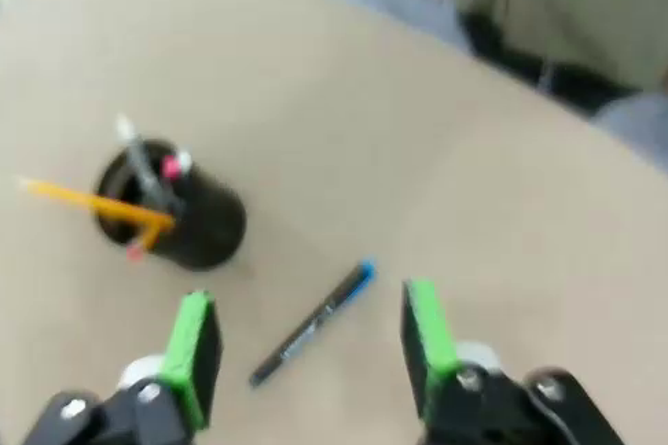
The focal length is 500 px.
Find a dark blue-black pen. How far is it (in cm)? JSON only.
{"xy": [309, 323], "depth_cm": 36.4}
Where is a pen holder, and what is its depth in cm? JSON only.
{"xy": [186, 217], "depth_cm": 32.9}
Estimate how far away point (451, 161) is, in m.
0.381
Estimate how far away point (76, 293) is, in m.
0.442
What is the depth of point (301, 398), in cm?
35.5
